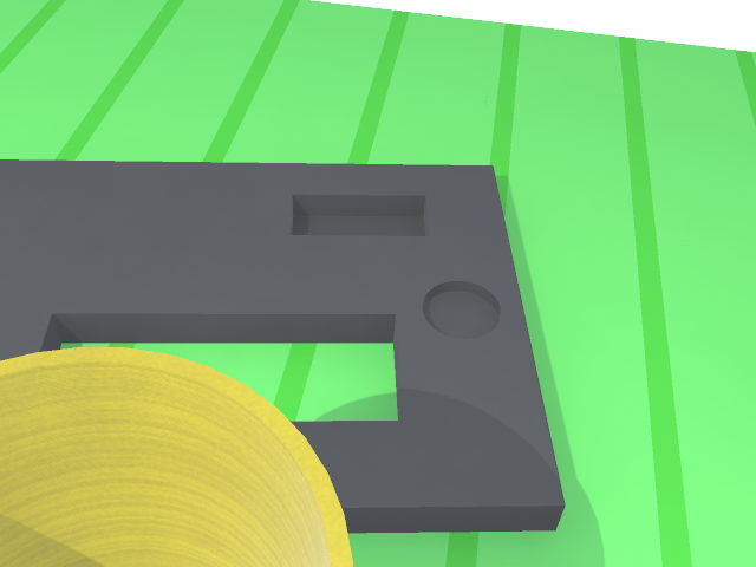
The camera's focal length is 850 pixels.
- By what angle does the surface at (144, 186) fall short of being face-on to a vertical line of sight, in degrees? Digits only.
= 0
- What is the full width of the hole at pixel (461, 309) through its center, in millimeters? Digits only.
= 25
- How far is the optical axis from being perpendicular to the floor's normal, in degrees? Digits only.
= 45
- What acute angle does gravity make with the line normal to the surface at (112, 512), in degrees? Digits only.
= 83
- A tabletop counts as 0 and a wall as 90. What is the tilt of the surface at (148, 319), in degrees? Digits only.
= 88
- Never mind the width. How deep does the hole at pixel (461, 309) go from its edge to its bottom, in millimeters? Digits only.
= 5
